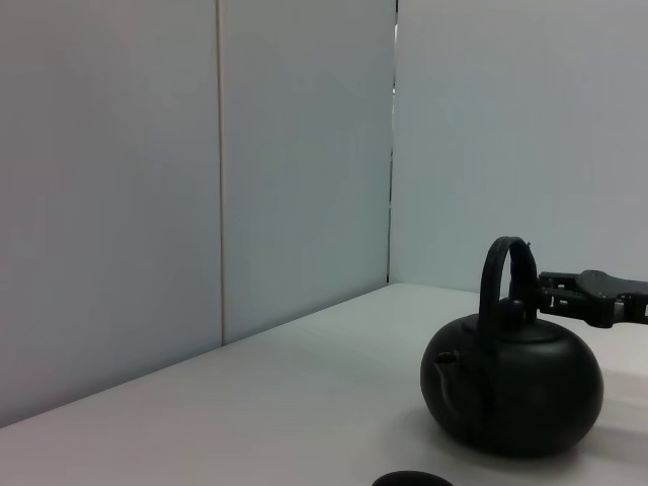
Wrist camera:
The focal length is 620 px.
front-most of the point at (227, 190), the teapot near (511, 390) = The teapot near (511, 390)
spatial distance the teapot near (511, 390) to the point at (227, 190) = 39.4cm
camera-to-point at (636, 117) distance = 81.9cm
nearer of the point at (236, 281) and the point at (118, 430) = The point at (118, 430)
